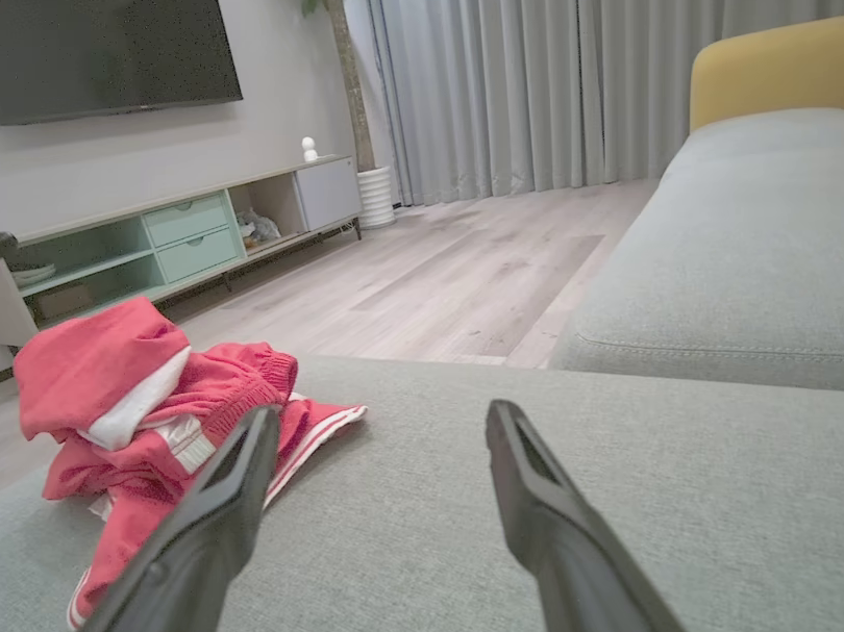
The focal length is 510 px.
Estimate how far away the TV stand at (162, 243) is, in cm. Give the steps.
Actual size ≈ 37.0 cm
Edge pixels: (151, 202), (177, 293)
Size in the image = √((177 - 151)² + (293 - 202)²) = 95 px
Distance = focal length × actual size / size in the image = 510 × 37.0 / 95 = 198.6 cm
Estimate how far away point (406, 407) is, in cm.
38.0
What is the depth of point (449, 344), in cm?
144.0
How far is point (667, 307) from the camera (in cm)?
51.8
